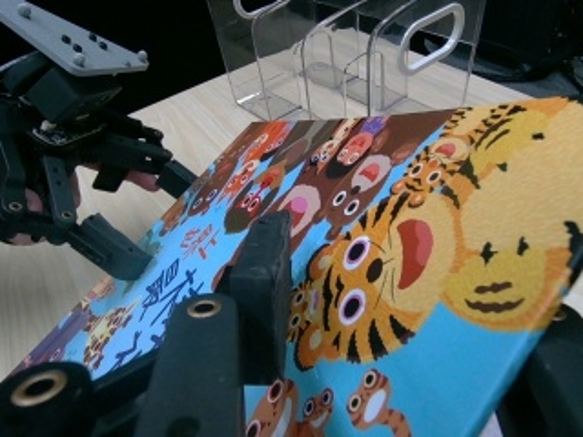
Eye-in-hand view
**Camera-to-point at [507, 286] range? Report lengths in cm. Answer in JSON.**
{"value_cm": 6.2}

**Could you work out the distance between the point at [571, 31] and the point at [445, 297]? Report lengths in cm. Answer in JSON.**
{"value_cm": 200.1}

**Tell me the distance from the camera to the point at [277, 102]. Report lengths in cm. Answer in JSON.**
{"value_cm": 44.9}

